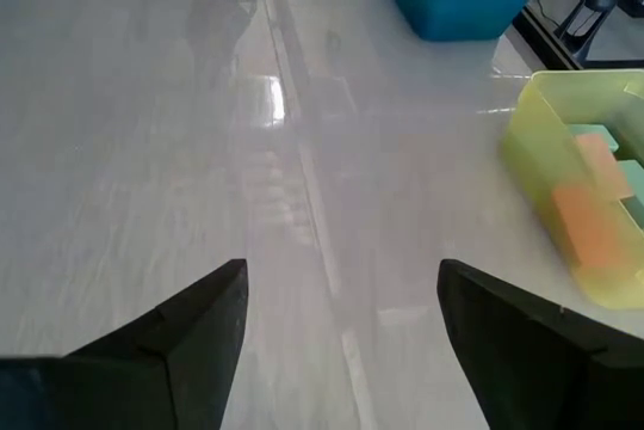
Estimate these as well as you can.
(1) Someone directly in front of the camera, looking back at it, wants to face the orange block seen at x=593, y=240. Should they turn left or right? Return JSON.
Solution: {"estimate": "left"}
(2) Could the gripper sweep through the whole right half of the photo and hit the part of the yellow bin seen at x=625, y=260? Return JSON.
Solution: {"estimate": "yes"}
